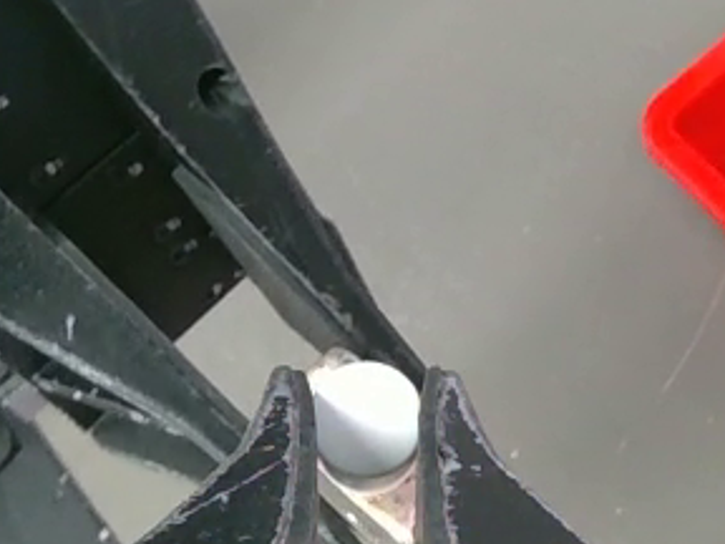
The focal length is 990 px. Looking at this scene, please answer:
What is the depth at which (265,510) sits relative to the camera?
0.093 m

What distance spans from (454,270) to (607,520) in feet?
0.498

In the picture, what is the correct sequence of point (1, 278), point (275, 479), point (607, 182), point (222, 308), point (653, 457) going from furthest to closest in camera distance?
1. point (222, 308)
2. point (607, 182)
3. point (653, 457)
4. point (1, 278)
5. point (275, 479)

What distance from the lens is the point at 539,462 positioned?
1.594ft

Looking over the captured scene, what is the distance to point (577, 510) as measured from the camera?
473mm

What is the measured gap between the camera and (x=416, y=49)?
0.583m

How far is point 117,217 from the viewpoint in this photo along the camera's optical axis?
0.202 meters

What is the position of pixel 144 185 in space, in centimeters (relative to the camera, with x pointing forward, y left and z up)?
(20.3, 4.4, 1.8)

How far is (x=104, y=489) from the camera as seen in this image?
0.572 m

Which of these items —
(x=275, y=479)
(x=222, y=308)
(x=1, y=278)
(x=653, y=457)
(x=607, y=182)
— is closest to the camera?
(x=275, y=479)

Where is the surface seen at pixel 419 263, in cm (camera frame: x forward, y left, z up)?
(54.2, -3.1, 0.5)

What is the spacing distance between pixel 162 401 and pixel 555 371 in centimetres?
35.4

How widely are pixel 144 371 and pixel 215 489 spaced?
7.3cm

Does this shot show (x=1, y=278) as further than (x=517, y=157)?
No

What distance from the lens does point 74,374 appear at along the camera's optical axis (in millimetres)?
193

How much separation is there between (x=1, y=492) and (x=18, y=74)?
0.469 meters

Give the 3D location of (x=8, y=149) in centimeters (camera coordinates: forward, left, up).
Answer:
(18.1, 6.4, 2.2)

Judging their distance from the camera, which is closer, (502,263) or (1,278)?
(1,278)

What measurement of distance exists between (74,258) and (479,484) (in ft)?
0.309

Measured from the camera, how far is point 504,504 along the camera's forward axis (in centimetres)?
9.4

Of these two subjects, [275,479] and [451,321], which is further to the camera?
[451,321]

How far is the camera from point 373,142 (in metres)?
0.574

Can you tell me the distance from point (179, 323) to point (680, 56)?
386mm
